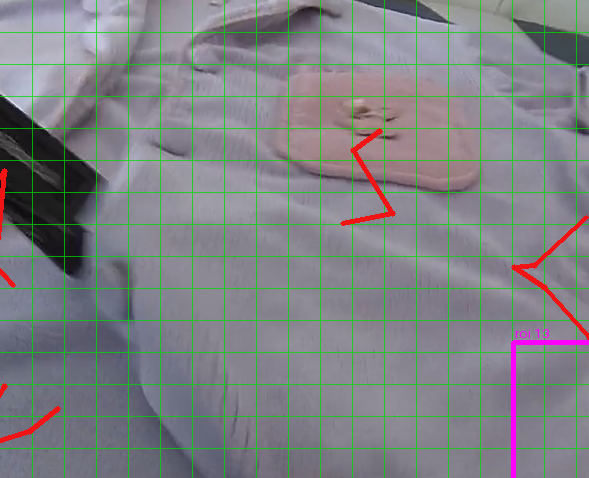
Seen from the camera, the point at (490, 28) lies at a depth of 541 mm.
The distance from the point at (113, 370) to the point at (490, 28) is 494 mm.
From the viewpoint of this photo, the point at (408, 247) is 257 mm away.
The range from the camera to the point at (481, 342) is 220 mm.
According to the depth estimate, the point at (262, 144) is 304 mm from the camera.
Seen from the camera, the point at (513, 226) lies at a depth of 278 mm.
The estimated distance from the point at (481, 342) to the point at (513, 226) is 81 mm.
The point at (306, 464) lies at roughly 163 mm from the camera.
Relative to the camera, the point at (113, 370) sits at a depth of 194 mm.
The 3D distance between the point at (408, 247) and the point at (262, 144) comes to 95 mm.
